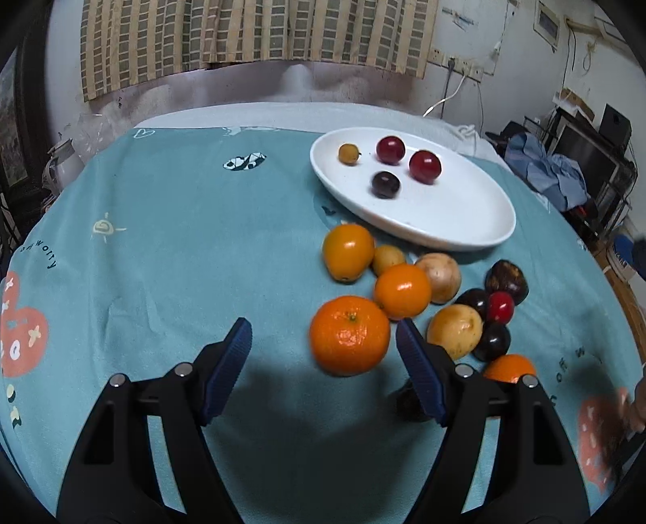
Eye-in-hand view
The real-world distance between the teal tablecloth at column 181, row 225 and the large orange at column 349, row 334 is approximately 7.0 inches.
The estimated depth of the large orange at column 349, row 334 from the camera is 4.7 inches.
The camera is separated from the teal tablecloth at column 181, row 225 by 7.9 inches.
